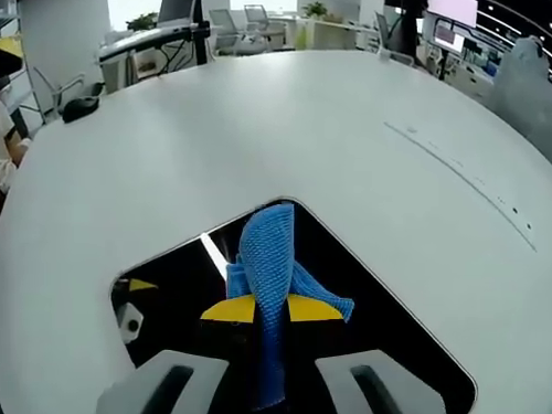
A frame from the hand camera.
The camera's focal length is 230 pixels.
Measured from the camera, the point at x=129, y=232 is 162 mm away.
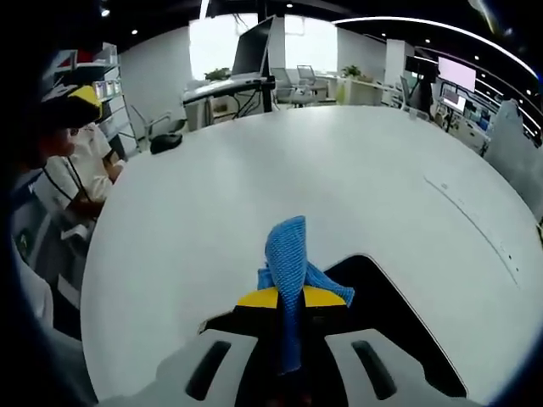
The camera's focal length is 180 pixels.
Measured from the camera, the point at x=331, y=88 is 3411 mm away.
